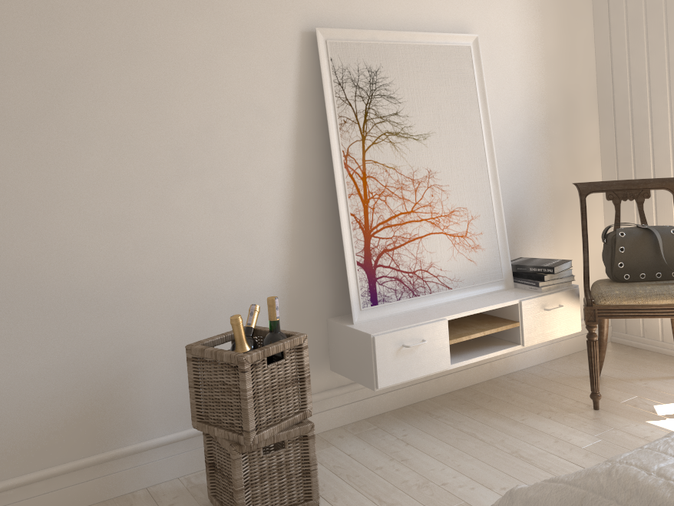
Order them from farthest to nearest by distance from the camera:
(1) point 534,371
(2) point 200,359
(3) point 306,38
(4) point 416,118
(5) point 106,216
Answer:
1. (1) point 534,371
2. (4) point 416,118
3. (3) point 306,38
4. (5) point 106,216
5. (2) point 200,359

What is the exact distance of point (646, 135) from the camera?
329 centimetres

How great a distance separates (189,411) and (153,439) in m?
0.15

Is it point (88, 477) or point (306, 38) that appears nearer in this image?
point (88, 477)

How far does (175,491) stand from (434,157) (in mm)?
1618

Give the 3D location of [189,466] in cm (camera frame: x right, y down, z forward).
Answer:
(-52, 76, 253)

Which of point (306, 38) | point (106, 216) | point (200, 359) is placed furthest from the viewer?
point (306, 38)

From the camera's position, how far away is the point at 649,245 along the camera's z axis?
110 inches

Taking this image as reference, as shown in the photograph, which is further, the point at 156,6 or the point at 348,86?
the point at 348,86

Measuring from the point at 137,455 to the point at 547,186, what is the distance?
222cm

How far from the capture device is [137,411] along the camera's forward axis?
2424mm

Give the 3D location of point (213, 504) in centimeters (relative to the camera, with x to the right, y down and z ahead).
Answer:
(-40, 81, 229)

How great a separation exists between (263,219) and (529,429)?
130cm

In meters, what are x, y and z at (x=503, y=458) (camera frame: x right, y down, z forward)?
(0.59, 0.72, 2.45)

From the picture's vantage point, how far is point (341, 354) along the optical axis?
270 cm

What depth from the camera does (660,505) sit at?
115cm

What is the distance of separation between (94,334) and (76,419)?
0.92 ft

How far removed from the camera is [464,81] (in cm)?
297

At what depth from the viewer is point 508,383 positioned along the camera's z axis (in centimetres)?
317

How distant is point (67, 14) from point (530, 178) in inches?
86.2

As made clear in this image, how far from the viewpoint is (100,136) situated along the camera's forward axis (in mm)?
2266

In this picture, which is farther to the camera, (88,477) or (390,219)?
(390,219)

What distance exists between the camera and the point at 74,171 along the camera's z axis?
224 centimetres
